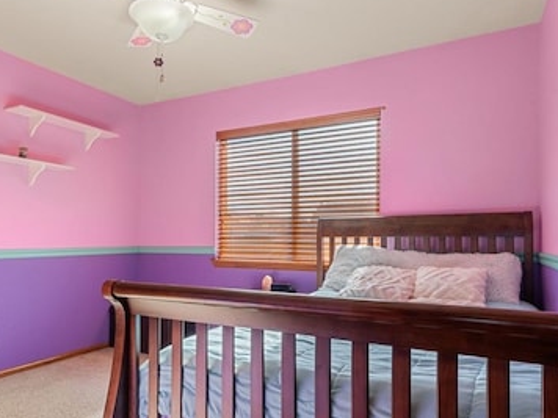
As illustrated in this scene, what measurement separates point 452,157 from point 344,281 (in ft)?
3.61

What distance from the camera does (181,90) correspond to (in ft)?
12.2

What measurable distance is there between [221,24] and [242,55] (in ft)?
3.24

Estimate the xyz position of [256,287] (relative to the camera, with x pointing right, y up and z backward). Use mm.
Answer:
(-192, -653, -3483)

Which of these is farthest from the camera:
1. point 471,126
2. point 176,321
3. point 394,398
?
point 471,126

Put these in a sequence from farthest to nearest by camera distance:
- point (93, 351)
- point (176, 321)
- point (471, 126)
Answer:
point (93, 351) → point (471, 126) → point (176, 321)

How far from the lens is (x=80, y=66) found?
3.20 meters

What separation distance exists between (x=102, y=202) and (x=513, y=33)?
3.27 meters

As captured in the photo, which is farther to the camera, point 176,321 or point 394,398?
point 176,321

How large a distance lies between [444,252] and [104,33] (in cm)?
252

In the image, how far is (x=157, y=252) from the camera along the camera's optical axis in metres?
3.96

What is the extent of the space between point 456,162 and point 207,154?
2.01m

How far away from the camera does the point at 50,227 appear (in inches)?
129

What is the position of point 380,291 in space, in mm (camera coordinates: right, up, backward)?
(530, -445, -2256)

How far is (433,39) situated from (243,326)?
2445mm

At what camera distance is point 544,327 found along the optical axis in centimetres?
82

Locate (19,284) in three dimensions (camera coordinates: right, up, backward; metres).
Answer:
(-1.89, -0.55, -3.03)

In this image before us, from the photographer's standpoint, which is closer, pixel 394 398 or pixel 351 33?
pixel 394 398

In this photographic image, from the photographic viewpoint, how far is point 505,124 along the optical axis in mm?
2714

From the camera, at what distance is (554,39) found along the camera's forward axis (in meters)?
2.19

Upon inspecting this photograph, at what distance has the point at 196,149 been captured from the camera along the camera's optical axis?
150 inches

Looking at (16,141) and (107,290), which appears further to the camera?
(16,141)

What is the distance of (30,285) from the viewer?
3107mm
